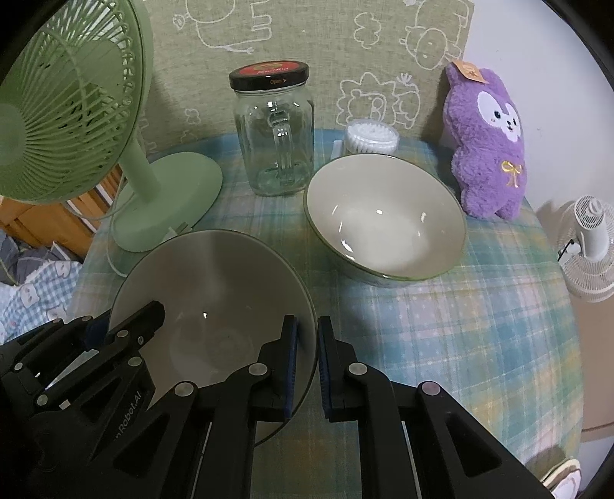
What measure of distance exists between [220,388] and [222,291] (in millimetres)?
90

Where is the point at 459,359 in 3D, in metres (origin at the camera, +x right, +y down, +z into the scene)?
(0.134, 0.083, 0.161)

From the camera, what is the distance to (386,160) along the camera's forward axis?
186 mm

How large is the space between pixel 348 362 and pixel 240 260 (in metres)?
0.087

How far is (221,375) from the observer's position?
14.5 cm

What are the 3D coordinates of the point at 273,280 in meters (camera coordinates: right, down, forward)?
(-0.017, 0.009, 0.129)

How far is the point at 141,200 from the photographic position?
234 millimetres

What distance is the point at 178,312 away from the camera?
145 millimetres

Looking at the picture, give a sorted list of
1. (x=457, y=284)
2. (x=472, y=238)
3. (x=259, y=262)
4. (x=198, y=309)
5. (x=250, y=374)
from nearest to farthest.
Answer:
(x=250, y=374) → (x=259, y=262) → (x=198, y=309) → (x=457, y=284) → (x=472, y=238)

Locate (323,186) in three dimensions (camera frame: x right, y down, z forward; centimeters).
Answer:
(1.4, -5.9, 17.5)

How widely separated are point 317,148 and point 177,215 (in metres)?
0.200

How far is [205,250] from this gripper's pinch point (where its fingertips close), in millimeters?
77

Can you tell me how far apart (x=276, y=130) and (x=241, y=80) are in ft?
0.178

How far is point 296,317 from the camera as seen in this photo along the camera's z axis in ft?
0.378

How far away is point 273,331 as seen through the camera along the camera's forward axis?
141 mm

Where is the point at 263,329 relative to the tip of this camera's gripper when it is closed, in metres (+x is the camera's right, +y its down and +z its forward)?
(-0.028, 0.006, 0.017)

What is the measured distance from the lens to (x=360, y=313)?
188 millimetres

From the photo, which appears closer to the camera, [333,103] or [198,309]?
[198,309]

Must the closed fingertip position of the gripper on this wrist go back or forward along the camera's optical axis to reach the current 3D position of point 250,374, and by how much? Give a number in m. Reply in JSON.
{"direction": "back", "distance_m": 0.057}

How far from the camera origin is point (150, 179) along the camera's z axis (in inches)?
8.87

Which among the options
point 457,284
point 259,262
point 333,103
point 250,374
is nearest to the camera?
point 250,374

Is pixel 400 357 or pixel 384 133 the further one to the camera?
pixel 384 133

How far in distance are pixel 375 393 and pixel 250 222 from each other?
0.210 meters

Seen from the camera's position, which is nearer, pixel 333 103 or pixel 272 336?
pixel 272 336

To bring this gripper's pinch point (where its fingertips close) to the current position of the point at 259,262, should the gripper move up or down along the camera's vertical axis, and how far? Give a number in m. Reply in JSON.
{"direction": "up", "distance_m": 0.037}

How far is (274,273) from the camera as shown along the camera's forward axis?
0.127m

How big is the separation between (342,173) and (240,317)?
5.44 inches
